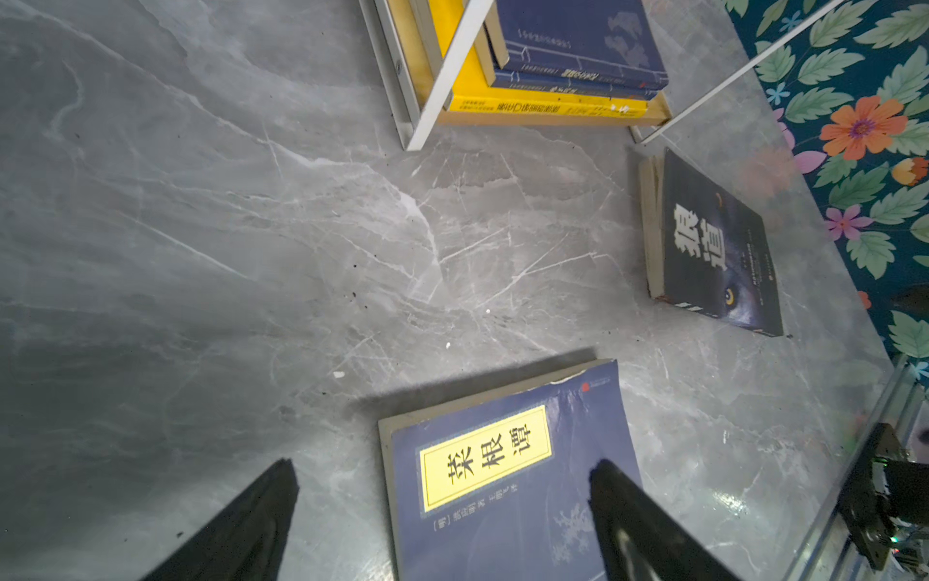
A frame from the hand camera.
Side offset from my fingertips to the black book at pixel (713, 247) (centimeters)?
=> The arm's lateral step to align the jaws with the black book at pixel (713, 247) is 28.8 cm to the right.
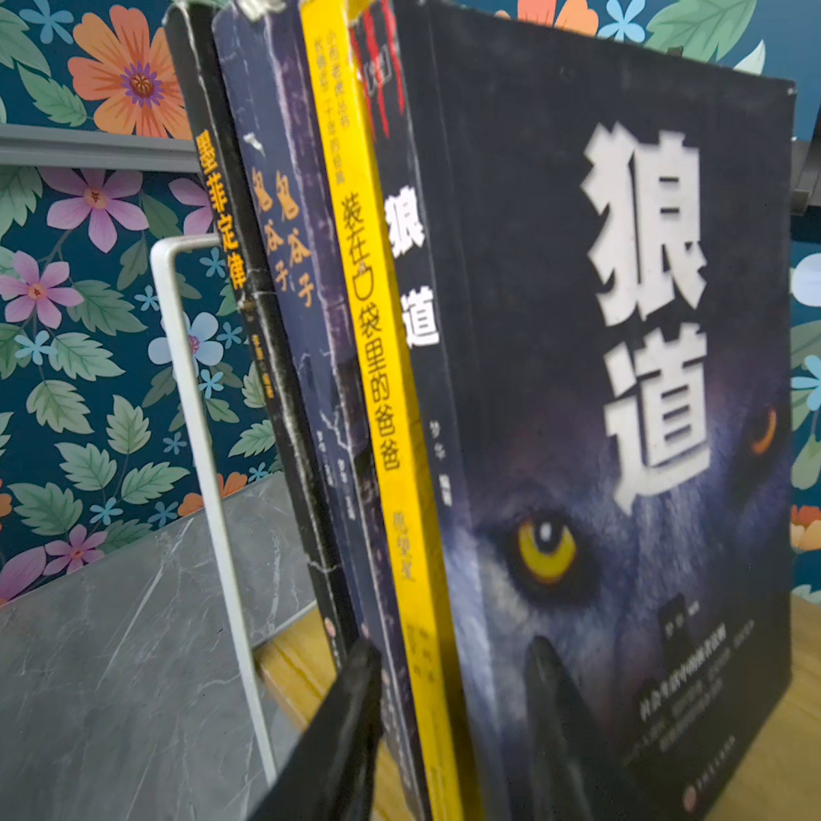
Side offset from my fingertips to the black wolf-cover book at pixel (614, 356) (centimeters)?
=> The arm's lateral step to align the jaws with the black wolf-cover book at pixel (614, 356) is 4.5 cm to the right.
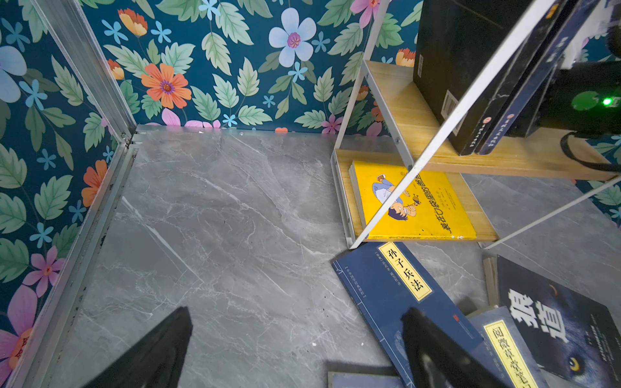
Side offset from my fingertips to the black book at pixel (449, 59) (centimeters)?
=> The arm's lateral step to align the jaws with the black book at pixel (449, 59) is 15.4 cm to the right.
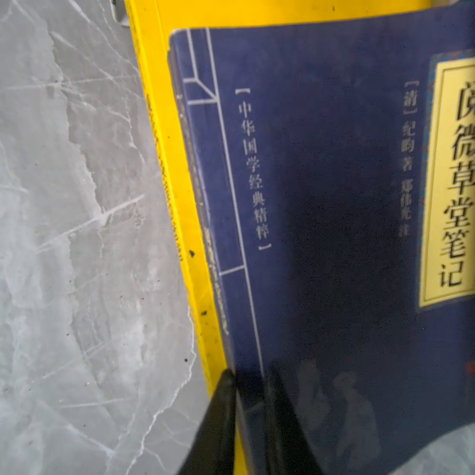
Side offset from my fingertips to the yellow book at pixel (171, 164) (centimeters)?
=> The arm's lateral step to align the jaws with the yellow book at pixel (171, 164) is 2.5 cm to the left.
